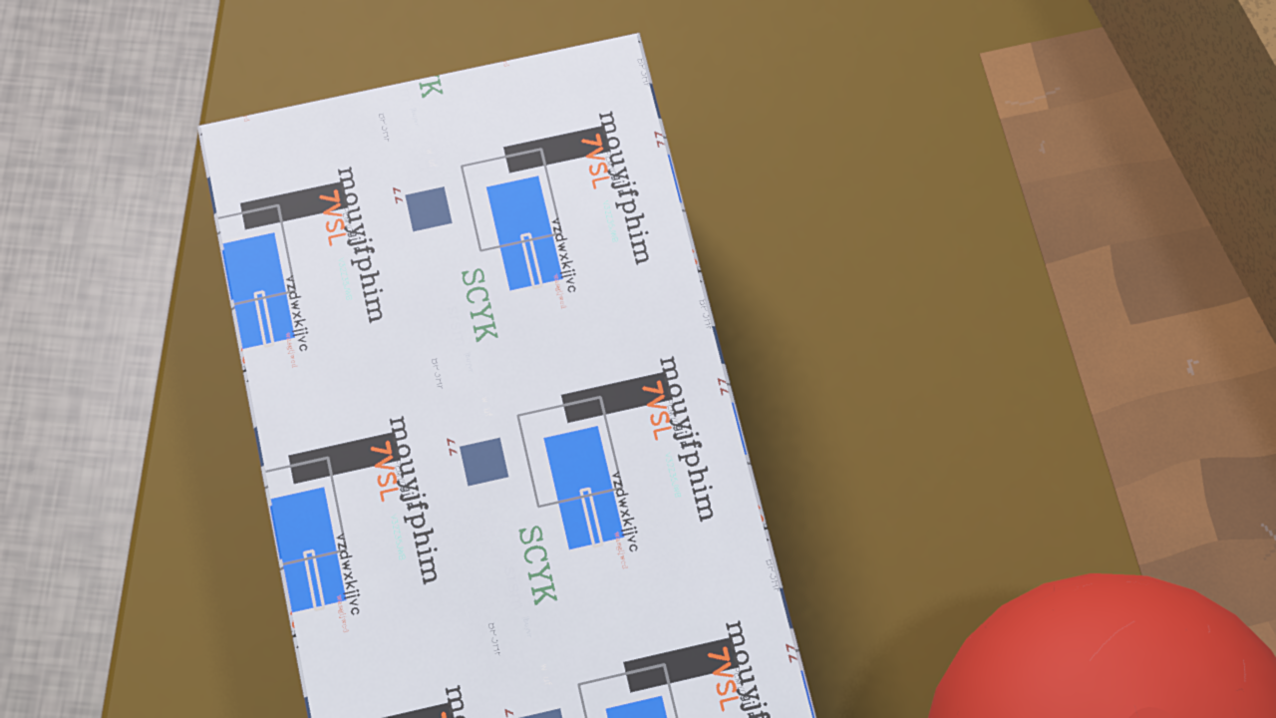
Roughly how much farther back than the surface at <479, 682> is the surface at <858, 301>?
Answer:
About 97 mm.
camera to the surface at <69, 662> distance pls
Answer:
About 1486 mm.
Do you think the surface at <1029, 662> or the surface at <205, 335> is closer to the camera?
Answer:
The surface at <1029, 662>.
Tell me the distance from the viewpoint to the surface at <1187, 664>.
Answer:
About 454 mm.
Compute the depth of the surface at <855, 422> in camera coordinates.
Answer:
About 547 mm.
